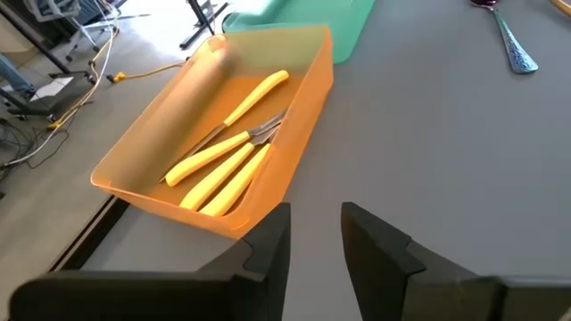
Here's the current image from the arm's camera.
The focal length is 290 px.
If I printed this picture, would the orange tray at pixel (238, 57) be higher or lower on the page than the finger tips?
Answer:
The orange tray at pixel (238, 57) is higher in the picture.
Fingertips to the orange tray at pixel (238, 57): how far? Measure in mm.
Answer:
The fingertips are 366 mm from the orange tray at pixel (238, 57).
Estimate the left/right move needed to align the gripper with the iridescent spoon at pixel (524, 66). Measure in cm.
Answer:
Estimate: 22.9 cm to the right.
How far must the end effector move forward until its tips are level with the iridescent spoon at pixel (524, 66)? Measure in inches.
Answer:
8.3 in forward.
